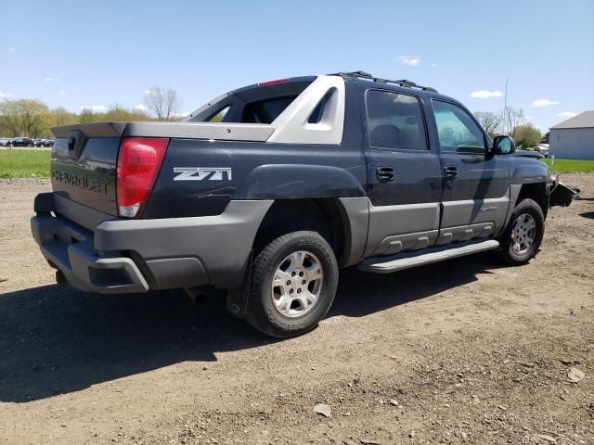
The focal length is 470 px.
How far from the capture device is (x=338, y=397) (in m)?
2.89

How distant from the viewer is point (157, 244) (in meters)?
2.96

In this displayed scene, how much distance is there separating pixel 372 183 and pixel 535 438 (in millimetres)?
2208

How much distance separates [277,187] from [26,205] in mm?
8218

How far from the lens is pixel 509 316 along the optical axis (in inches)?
169

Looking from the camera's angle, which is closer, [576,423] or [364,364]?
[576,423]

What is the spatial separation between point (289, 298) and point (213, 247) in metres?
0.82

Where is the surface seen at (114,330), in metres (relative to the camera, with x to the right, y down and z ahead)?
(-1.47, 0.87, 3.82)

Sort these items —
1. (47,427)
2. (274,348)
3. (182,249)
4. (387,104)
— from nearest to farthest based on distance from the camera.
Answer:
(47,427), (182,249), (274,348), (387,104)

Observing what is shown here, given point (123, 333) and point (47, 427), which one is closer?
point (47, 427)

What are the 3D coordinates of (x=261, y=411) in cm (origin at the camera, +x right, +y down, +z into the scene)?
(-21, 109, 273)

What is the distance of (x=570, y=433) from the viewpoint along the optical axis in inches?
100

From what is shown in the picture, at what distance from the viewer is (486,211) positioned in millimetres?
5277

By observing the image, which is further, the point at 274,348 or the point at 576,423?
the point at 274,348

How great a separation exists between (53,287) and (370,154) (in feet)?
11.1

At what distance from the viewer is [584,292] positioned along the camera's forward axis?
502cm

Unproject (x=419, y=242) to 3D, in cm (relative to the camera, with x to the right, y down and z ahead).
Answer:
(117, 19, 455)

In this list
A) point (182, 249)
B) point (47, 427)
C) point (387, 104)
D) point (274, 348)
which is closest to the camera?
point (47, 427)

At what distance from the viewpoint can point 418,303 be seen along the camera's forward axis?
183 inches

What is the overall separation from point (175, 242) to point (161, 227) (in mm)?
137

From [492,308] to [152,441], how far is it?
11.0 feet

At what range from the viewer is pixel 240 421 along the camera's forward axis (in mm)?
2627

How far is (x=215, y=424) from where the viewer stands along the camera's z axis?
8.50 feet
